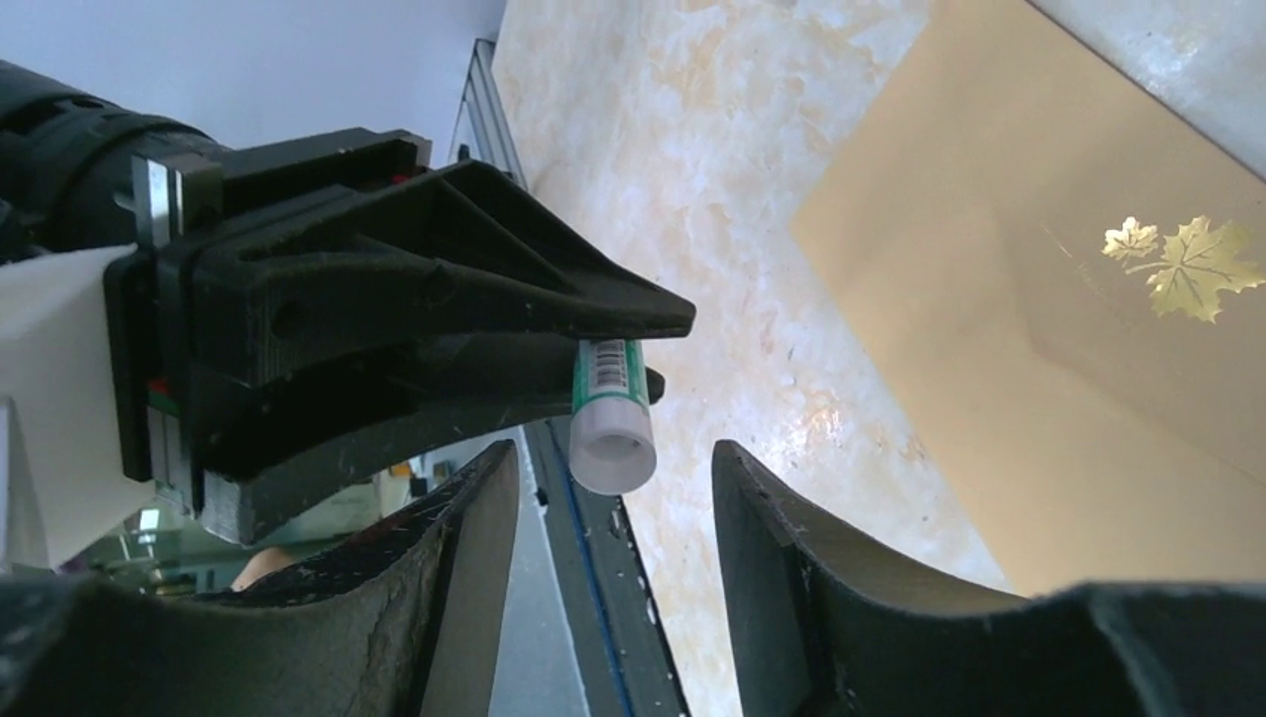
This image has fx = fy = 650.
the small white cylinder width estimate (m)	0.018
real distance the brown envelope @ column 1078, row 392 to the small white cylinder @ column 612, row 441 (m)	0.129
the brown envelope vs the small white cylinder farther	brown envelope
